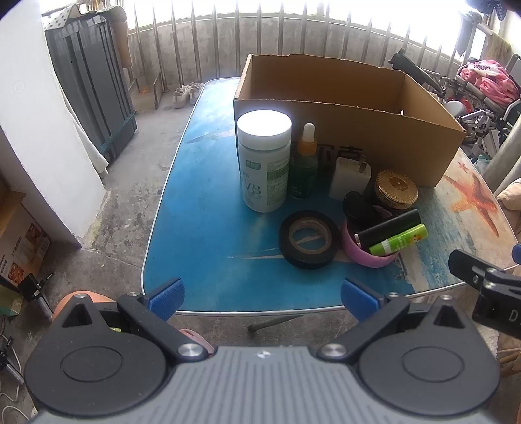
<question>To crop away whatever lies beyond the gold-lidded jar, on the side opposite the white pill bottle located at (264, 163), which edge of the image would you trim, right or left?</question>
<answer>right</answer>
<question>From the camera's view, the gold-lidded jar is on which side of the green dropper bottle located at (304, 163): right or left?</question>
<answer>right</answer>
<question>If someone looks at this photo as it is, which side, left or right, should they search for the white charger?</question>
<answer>right</answer>
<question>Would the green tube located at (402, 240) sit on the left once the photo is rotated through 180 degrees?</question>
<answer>yes</answer>
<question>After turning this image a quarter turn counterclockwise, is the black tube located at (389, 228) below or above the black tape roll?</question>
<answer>above</answer>
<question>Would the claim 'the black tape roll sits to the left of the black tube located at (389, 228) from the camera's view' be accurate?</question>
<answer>yes</answer>
